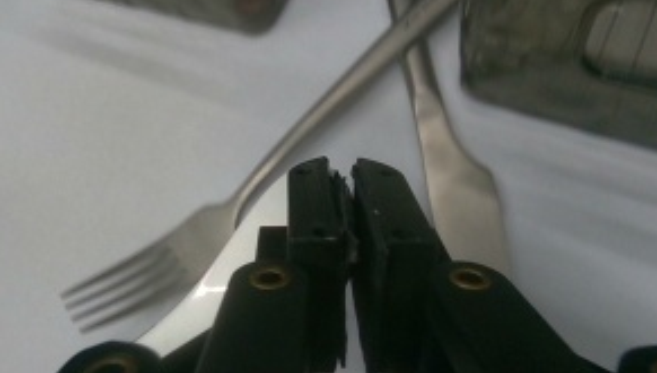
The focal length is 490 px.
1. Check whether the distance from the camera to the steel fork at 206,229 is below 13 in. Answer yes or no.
yes
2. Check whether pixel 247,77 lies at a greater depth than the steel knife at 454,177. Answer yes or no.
yes
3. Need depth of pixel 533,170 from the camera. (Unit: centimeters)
16.4 cm
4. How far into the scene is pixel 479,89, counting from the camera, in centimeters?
16.8 cm
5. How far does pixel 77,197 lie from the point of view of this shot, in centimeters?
20.4 cm
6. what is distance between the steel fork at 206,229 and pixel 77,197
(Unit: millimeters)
67 mm
